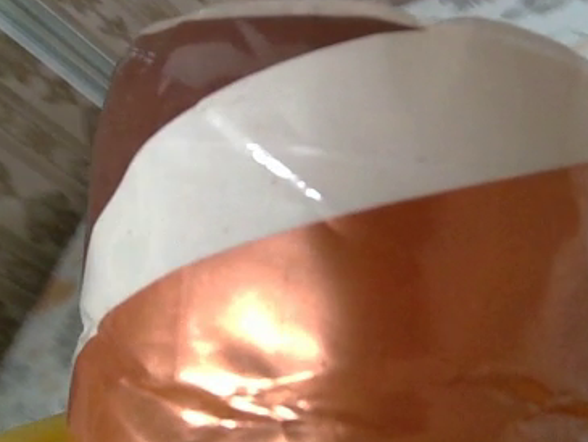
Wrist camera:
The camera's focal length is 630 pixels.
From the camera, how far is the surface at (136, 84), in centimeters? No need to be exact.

7cm from the camera.

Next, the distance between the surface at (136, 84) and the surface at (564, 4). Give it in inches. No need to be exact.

Approximately 15in.

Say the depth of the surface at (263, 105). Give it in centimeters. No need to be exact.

6cm from the camera.

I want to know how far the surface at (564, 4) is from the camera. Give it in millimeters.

I'd say 368mm.

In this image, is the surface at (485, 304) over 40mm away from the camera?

Yes.

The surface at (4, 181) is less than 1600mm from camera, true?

Yes.

